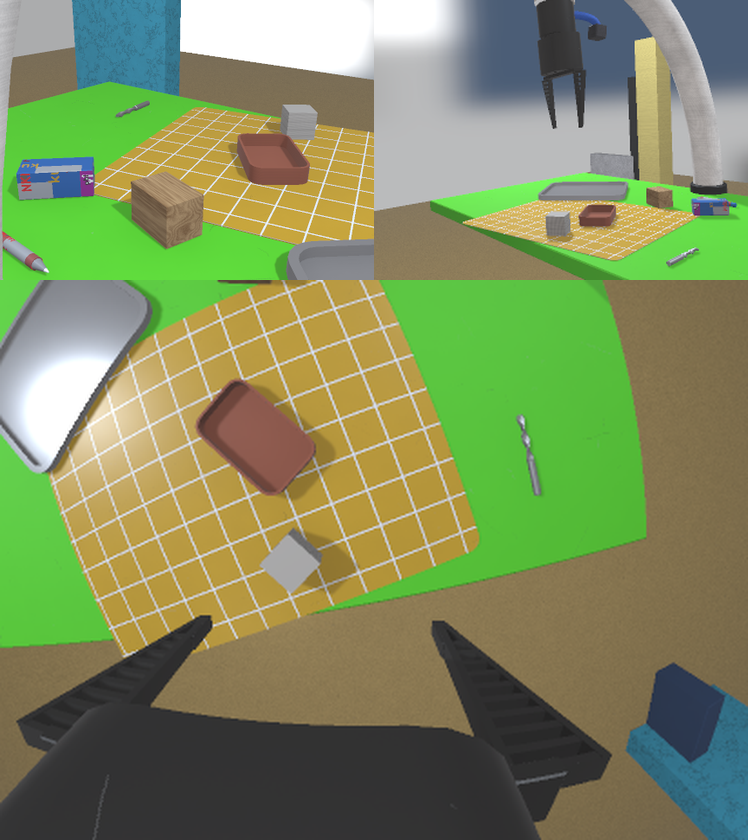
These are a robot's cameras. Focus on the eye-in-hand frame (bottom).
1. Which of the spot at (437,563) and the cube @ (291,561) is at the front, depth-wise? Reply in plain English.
Of the two, the spot at (437,563) and the cube @ (291,561), the one nearest the camera is the cube @ (291,561).
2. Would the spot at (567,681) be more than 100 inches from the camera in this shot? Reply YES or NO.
NO
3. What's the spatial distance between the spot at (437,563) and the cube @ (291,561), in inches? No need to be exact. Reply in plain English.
The vector from the spot at (437,563) to the cube @ (291,561) has a length of 5 inches.
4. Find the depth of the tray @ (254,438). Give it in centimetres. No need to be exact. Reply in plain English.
The camera sees the tray @ (254,438) at a depth of 32 centimetres.
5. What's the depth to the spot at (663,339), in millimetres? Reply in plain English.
In camera coordinates, the spot at (663,339) has a depth of 1154 millimetres.
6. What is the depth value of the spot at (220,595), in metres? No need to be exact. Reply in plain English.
The spot at (220,595) lies at roughly 0.35 metres from the camera.
